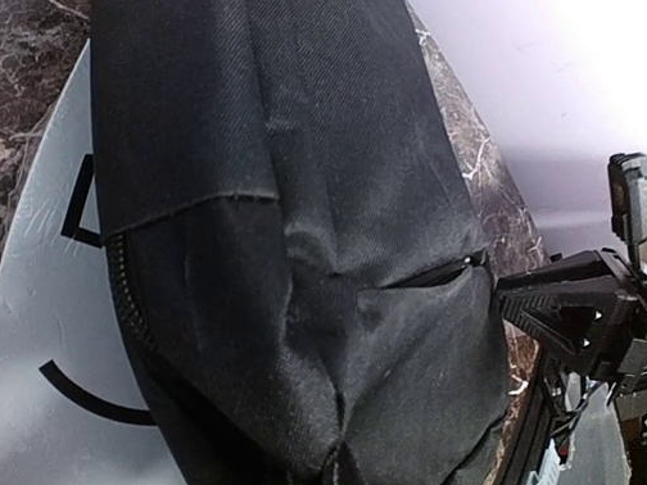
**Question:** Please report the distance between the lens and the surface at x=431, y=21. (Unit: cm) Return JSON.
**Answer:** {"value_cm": 65}

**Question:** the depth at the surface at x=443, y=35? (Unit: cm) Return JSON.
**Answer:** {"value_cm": 65}

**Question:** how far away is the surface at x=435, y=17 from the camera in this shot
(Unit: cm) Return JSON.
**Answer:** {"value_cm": 64}

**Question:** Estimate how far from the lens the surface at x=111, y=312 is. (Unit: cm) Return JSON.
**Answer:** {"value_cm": 15}

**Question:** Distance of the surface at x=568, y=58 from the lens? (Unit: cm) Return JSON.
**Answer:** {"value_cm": 55}

